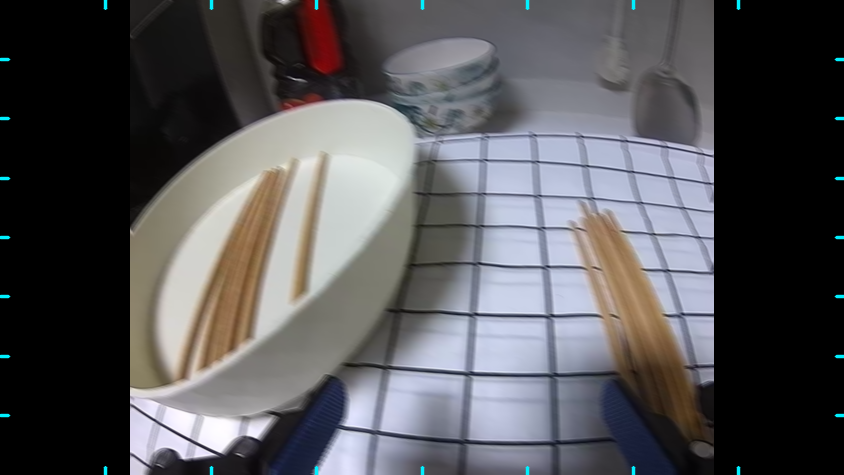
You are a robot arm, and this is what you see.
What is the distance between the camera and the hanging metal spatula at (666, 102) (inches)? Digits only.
10.5
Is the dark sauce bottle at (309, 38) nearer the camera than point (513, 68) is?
Yes
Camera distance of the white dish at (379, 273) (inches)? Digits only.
6.3
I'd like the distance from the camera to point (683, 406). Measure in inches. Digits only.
4.7
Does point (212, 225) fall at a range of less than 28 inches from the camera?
Yes
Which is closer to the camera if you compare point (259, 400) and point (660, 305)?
point (259, 400)
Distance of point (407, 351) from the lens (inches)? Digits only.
7.2
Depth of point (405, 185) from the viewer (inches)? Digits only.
6.4
